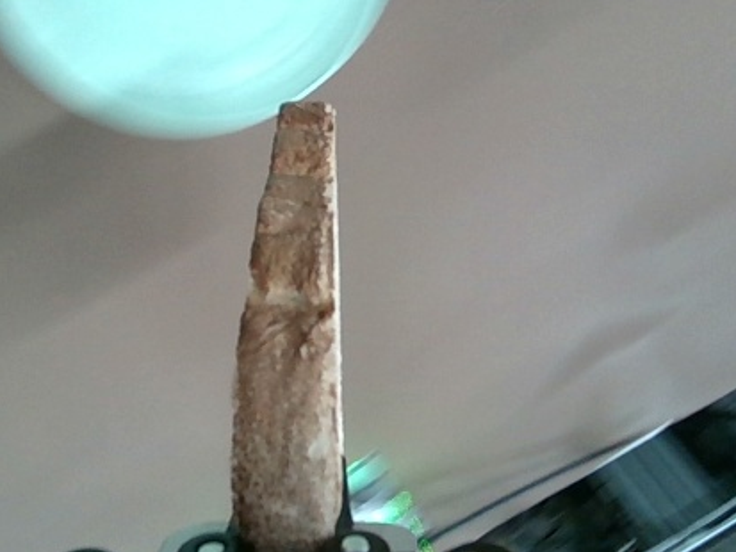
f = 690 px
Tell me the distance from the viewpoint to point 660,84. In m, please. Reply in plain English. The camera is separated from point 660,84 by 0.509 m.
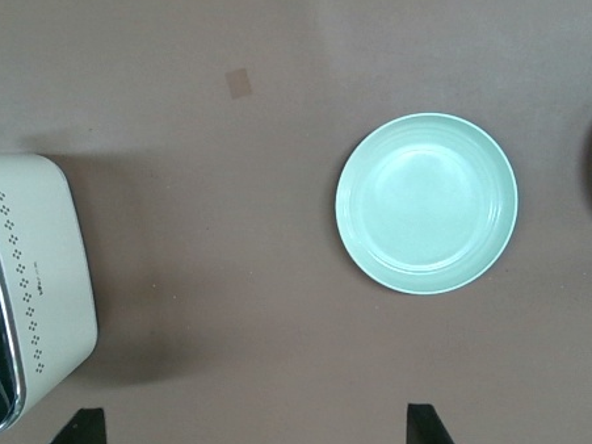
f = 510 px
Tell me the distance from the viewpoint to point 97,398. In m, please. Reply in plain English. The camera is separated from point 97,398 by 0.611 m.
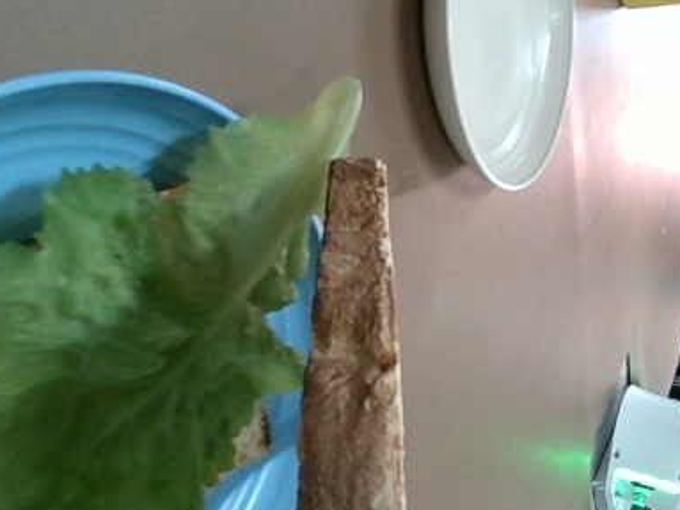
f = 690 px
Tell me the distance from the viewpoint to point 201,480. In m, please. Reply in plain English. The camera is separated from point 201,480 by 0.181 m.
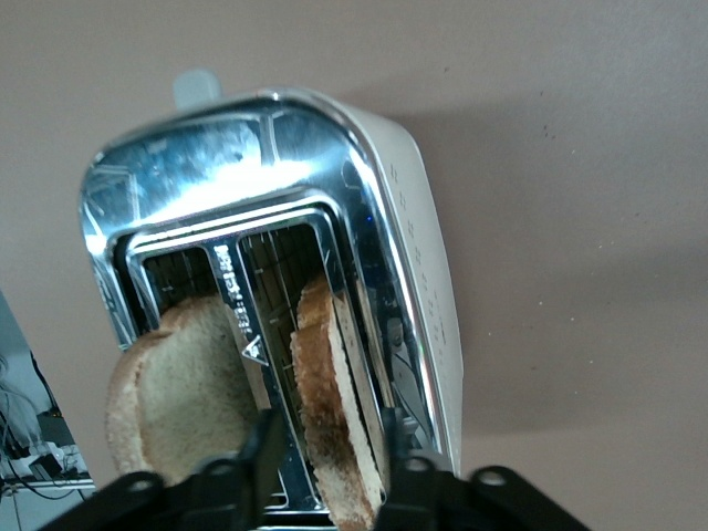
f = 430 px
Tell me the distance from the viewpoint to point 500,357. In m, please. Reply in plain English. The camera is separated from point 500,357 by 0.357 m.
